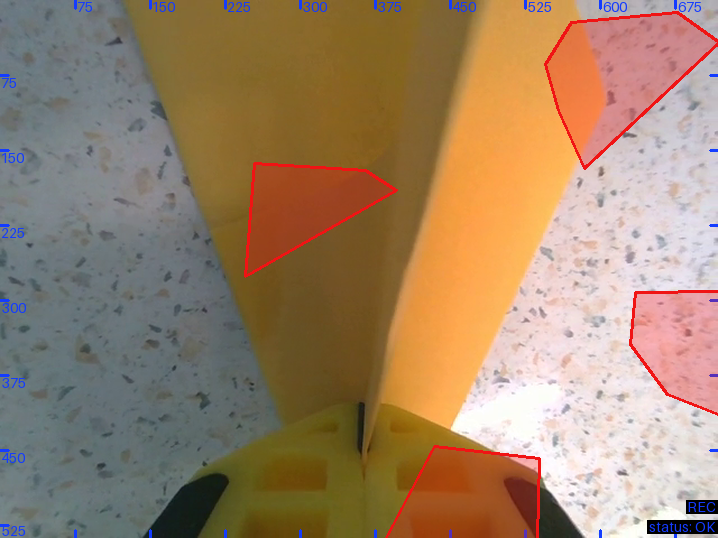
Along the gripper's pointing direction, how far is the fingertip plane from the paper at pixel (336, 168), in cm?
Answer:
approx. 2.9 cm
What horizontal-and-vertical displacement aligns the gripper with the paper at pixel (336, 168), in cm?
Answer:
0.7 cm left, 4.9 cm up
